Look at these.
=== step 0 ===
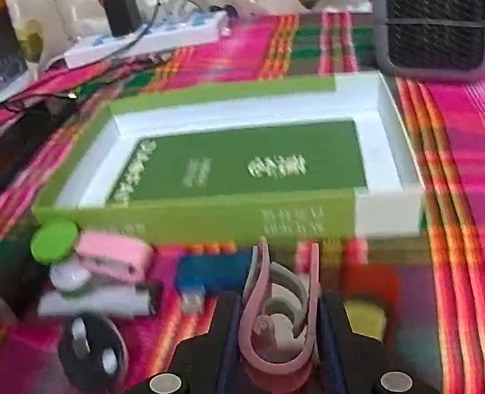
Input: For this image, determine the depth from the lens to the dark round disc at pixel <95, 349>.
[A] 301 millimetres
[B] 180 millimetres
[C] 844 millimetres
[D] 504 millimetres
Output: B
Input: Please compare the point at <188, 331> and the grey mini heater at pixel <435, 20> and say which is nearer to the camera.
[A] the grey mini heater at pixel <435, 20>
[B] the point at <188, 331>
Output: B
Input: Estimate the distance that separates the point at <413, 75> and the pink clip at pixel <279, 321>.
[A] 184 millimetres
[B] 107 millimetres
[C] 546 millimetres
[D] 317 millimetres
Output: D
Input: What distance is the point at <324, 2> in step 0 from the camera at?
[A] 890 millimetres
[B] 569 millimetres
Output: B
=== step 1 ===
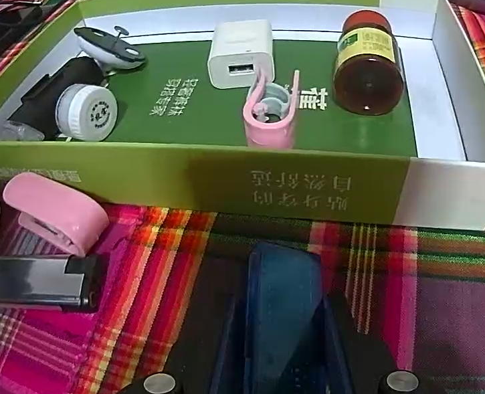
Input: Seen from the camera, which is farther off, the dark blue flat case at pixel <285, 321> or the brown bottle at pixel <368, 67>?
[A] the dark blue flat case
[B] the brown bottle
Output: B
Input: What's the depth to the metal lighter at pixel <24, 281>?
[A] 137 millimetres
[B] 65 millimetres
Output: A
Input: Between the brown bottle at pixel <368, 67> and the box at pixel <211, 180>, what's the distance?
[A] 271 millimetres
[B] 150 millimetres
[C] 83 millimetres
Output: C
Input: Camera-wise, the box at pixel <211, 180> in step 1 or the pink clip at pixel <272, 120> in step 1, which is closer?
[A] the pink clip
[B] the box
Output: B
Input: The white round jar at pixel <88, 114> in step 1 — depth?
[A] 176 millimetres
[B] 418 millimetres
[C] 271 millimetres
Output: A
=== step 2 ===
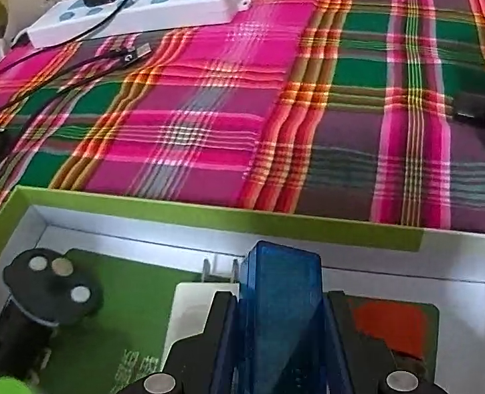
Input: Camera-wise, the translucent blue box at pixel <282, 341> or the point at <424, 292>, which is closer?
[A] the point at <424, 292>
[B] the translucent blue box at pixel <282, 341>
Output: B
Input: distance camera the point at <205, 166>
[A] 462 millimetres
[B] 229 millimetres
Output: B
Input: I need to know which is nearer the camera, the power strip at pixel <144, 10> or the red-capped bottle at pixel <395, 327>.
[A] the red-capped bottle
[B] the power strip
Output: A
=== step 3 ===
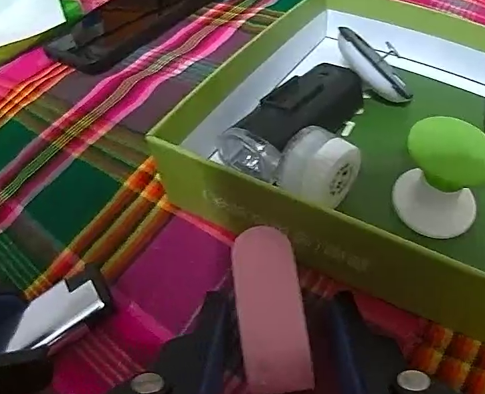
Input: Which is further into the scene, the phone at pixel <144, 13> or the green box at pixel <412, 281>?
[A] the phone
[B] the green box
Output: A
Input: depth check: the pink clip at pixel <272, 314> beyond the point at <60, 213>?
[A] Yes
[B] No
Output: B
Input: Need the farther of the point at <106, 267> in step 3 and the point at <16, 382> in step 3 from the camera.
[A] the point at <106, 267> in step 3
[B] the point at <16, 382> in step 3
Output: A
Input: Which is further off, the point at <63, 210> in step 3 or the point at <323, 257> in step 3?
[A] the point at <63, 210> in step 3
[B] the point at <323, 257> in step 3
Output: A
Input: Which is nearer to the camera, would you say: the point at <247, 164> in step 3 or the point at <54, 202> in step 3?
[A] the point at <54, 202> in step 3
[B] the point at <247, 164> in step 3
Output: B
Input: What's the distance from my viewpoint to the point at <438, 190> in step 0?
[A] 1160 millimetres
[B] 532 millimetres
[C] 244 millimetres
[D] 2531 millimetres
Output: C
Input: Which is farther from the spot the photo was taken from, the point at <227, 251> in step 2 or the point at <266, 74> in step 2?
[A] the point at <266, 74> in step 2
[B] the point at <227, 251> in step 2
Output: A
